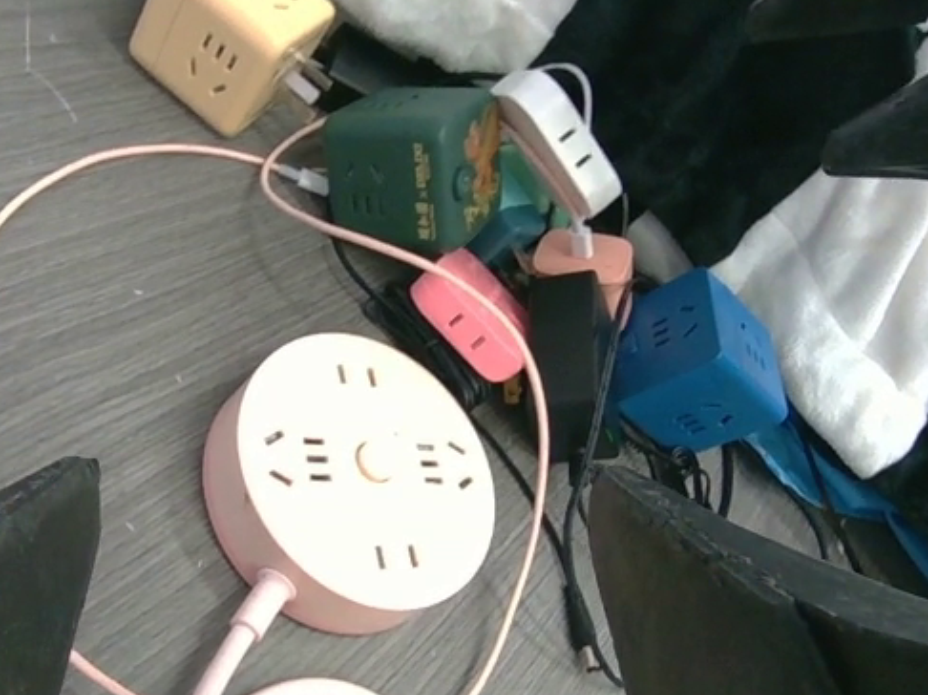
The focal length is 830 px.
Question: If the wrist camera were rolled a half turn about its viewing axis before the shot, which side of the cream cube socket at column 235, row 18 would the green adapter at column 409, row 142 appear on, right or left?
Answer: left

Question: Going by the picture, should the blue cube socket at column 697, row 384 be shifted right or left to make it more off-centre?
Answer: right

Question: If this shot were displayed mirrored, like a selfie preview, is the cream cube socket at column 235, row 18 on the left or right of the green adapter at column 409, row 142?
Answer: right

Question: Does nudging the blue cube socket at column 697, row 384 toward the right edge of the picture mean closing in on the white plug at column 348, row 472 sideways?
Answer: no

Question: If a sideways scanning beam hits the black adapter at column 568, row 336 after the white plug, is it travelling toward the left or right?
Answer: right

